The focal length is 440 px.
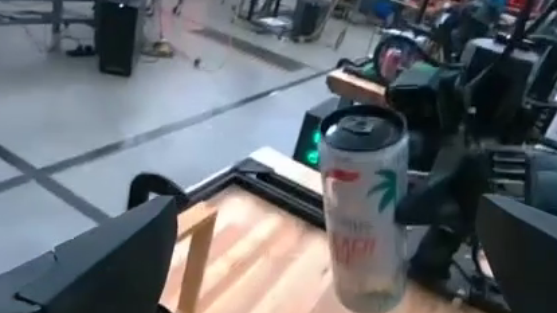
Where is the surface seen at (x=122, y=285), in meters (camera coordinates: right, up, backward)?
(-0.028, -0.023, -0.081)

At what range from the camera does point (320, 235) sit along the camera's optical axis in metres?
0.730

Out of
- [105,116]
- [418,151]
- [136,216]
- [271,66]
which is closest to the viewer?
[136,216]

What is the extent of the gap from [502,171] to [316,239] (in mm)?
432

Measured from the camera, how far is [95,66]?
139.84 inches

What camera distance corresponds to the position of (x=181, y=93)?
11.440 feet

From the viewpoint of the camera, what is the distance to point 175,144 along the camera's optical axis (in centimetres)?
271.4

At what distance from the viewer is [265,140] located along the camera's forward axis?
308.1 centimetres

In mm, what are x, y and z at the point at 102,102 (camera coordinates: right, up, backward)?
(-1203, 370, -3000)

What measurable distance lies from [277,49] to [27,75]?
2.916 m

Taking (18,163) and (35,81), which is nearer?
(18,163)

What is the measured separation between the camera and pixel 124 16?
3340 mm

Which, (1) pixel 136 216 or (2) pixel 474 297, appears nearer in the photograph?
(1) pixel 136 216

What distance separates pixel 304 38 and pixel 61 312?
18.824 ft

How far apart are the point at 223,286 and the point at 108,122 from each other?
2.437 metres

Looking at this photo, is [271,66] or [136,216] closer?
[136,216]

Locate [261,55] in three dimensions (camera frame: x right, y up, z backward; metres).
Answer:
(-0.198, 1.165, -5.000)

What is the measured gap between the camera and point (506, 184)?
1.027 ft

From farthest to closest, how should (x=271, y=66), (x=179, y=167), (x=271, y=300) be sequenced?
(x=271, y=66), (x=179, y=167), (x=271, y=300)

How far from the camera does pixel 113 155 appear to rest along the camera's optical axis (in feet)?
7.999

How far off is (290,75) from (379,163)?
4409 mm

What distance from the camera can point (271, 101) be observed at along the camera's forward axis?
376.7 centimetres

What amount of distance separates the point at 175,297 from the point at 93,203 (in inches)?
64.87
